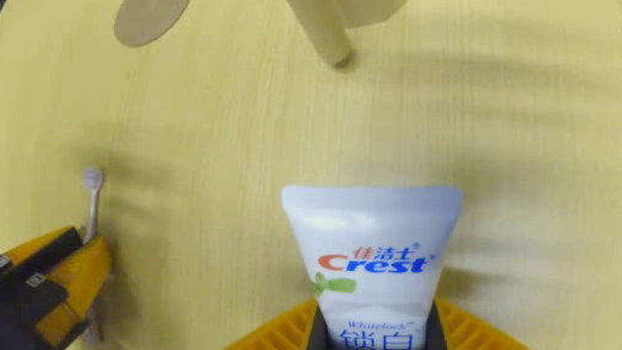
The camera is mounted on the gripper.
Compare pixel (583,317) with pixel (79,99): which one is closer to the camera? Pixel (583,317)
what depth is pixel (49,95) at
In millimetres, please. About 354 mm
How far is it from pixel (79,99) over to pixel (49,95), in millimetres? About 65 mm
